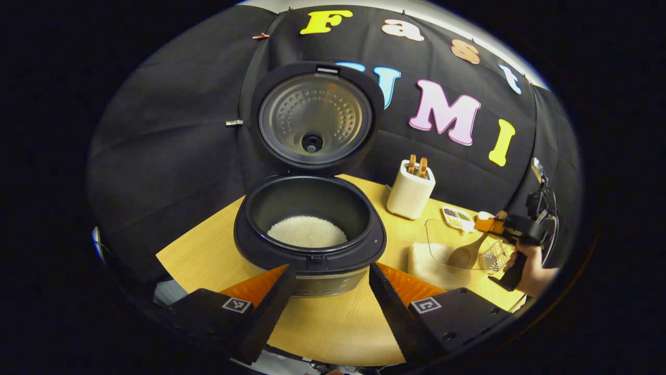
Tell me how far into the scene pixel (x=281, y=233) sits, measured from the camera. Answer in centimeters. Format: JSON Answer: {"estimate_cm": 31.2}
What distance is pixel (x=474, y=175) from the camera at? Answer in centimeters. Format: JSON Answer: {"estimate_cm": 63.6}
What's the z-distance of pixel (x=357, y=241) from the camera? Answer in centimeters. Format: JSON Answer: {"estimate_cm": 20.4}
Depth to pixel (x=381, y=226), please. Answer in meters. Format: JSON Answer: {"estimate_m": 0.243}
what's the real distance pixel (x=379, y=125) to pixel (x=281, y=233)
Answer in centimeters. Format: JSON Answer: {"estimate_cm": 30.0}
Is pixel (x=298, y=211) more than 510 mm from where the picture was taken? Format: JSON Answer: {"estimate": false}
